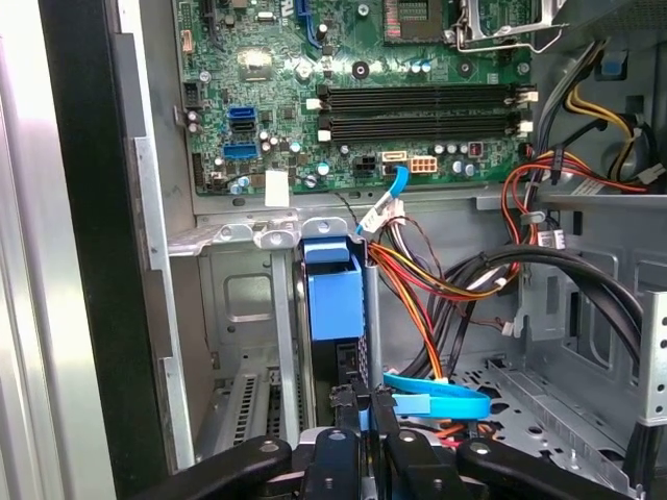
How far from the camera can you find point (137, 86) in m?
0.135

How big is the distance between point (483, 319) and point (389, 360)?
0.086 metres

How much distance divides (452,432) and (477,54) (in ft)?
0.844

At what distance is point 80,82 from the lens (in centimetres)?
12.8

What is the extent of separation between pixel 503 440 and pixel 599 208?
15.1 cm

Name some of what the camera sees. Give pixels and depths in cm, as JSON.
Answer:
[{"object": "disk", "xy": [334, 297], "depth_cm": 16.5}]

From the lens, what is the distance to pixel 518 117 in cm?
29.0

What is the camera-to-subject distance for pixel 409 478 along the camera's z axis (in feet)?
0.292

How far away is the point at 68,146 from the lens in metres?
0.130

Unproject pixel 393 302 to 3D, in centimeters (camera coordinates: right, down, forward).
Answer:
(4.8, 3.8, 33.2)

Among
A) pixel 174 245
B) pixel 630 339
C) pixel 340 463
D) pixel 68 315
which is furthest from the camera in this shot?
pixel 68 315

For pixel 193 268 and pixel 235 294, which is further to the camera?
pixel 235 294

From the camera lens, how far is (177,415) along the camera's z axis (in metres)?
0.153

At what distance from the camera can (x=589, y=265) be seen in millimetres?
233

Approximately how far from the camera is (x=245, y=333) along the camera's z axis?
32.3 cm

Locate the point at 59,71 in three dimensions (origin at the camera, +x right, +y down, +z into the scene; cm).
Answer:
(-8.5, -5.7, 12.7)

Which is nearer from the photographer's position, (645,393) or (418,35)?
(645,393)

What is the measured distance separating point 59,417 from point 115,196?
278 millimetres
